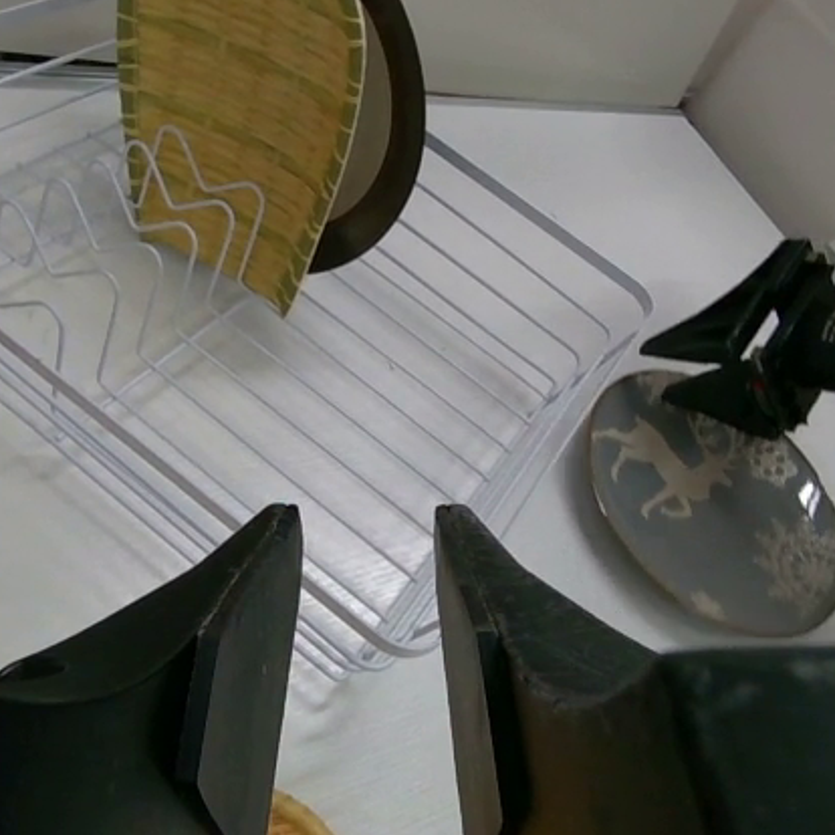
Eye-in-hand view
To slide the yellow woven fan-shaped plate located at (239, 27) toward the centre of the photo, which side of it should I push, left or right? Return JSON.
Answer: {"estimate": "left"}
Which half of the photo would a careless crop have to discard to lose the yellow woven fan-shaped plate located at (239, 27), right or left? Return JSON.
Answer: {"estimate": "left"}
